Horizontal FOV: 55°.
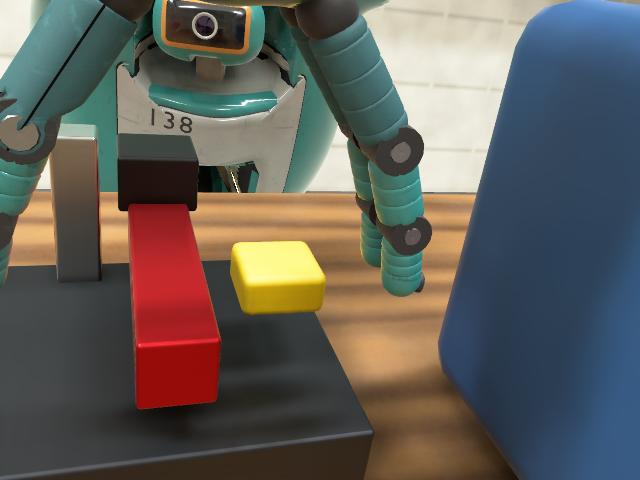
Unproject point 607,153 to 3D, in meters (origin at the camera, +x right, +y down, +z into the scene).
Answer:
(0.108, -0.032, 0.229)

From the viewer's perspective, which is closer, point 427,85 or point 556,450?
point 556,450

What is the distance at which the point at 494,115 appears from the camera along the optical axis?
2.92m

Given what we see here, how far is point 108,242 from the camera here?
46.7cm

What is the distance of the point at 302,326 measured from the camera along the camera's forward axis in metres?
0.31

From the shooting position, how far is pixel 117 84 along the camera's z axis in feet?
2.03

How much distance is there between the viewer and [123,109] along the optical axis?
24.97 inches

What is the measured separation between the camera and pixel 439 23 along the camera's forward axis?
8.612ft

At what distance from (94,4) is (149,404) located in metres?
0.14

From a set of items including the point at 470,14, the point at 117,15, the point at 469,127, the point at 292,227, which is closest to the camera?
the point at 117,15

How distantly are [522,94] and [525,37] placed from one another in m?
0.03

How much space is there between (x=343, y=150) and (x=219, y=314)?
98.61 inches

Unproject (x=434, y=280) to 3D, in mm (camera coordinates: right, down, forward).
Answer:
(90, 32, 481)

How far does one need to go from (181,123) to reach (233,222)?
6.75 inches

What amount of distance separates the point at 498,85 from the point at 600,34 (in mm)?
2784

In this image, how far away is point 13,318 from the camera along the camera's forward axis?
28.8 centimetres

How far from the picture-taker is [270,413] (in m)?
0.25

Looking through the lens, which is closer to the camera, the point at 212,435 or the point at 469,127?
the point at 212,435

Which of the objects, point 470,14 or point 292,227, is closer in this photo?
point 292,227

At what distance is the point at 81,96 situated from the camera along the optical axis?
7.01 inches

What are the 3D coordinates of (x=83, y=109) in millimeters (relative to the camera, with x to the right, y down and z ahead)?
(-252, -139, 649)

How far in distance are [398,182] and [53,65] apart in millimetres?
112

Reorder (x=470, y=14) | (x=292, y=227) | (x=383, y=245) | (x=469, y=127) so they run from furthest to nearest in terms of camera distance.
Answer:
(x=469, y=127) → (x=470, y=14) → (x=292, y=227) → (x=383, y=245)
